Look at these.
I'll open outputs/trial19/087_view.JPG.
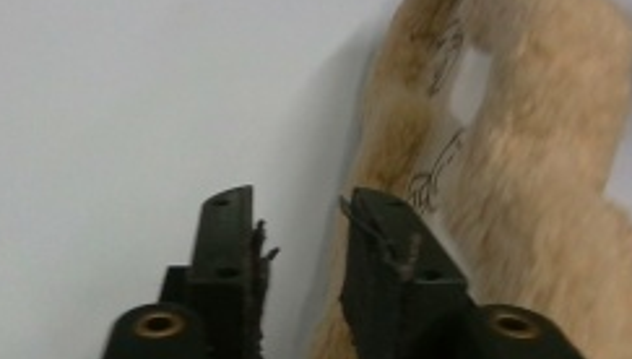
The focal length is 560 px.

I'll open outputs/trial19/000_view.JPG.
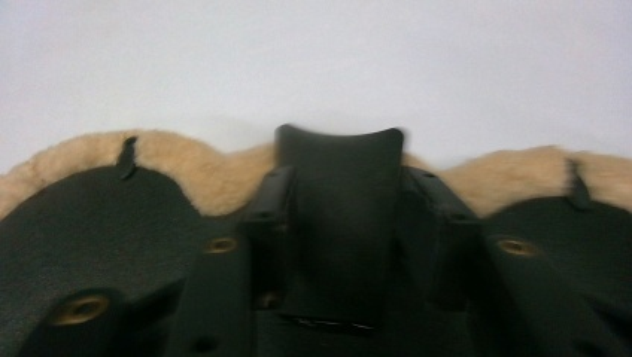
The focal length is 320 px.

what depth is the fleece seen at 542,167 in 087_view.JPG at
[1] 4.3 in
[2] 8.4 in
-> 1
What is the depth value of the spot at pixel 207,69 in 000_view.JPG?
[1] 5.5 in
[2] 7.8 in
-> 2
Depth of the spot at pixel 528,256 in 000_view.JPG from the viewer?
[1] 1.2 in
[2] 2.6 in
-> 2
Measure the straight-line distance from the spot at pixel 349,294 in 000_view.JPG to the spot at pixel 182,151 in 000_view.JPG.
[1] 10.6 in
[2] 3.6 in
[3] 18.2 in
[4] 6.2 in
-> 2
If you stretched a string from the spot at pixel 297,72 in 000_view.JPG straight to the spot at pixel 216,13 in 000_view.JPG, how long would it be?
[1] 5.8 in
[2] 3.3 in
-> 2
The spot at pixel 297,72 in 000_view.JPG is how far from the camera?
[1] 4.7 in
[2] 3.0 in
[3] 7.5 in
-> 3
